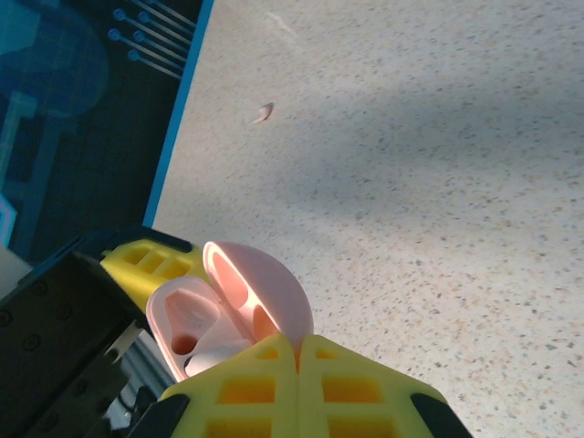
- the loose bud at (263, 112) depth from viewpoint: 46 centimeters
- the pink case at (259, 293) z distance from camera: 9 centimeters
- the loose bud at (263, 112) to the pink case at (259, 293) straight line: 40 centimeters
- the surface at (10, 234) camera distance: 59 centimeters
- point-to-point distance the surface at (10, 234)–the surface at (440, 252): 67 centimeters
